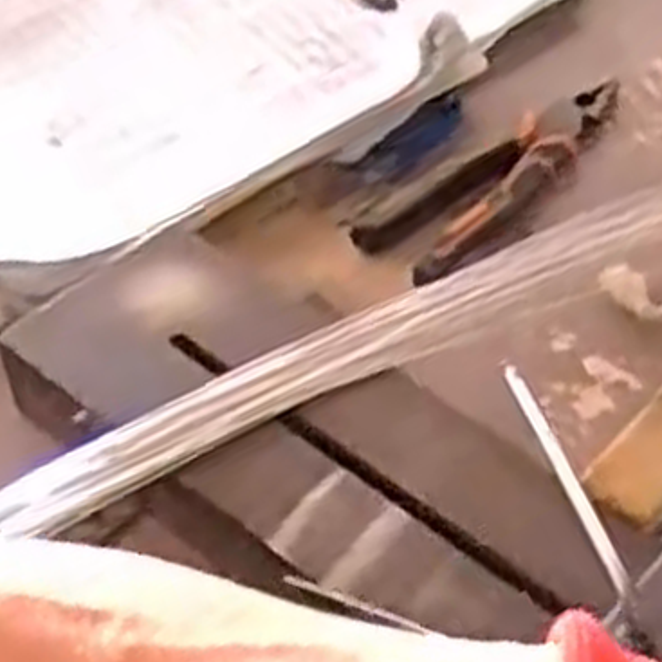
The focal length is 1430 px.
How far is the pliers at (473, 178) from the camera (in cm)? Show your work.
Opposite edges: (353, 246), (618, 98)
True size parallel to the image plane ~ 16.0 cm
Size in pixels = sqrt((618 - 353)**2 + (246 - 98)**2) = 304 px
Distance = focal length * true size / size in pixels = 1430 * 16.0 / 304 = 75.3 cm
